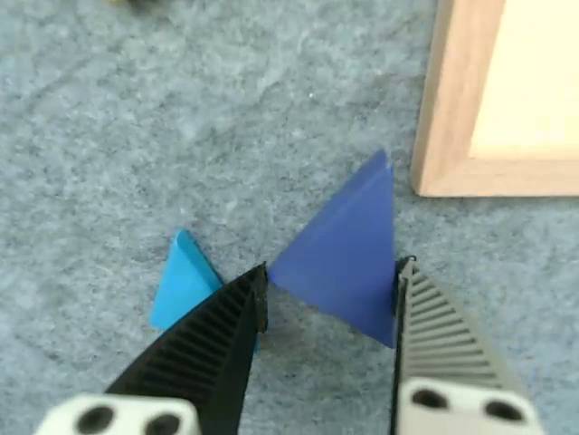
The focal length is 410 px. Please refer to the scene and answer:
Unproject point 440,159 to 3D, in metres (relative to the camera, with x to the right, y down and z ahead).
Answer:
(0.033, -0.013, 0.091)

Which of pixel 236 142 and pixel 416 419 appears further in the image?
pixel 236 142

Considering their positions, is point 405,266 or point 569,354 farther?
point 569,354

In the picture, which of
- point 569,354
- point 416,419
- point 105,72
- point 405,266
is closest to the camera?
point 416,419

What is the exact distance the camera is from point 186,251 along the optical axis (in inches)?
4.27

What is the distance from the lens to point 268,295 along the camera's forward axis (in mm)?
127

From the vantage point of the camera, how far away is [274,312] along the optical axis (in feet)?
0.43

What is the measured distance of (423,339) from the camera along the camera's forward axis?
0.09m

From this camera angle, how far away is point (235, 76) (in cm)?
9.0

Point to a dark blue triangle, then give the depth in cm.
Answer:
(348, 254), 11.0 cm

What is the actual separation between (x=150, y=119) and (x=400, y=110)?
0.190 feet

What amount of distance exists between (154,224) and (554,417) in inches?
6.69

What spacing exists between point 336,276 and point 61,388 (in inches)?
4.56

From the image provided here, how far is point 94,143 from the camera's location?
99 millimetres

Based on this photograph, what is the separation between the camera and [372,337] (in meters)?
0.13

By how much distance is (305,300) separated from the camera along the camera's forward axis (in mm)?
120

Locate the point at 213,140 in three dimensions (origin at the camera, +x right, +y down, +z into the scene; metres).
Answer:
(-0.018, -0.019, 0.098)

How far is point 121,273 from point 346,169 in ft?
0.24
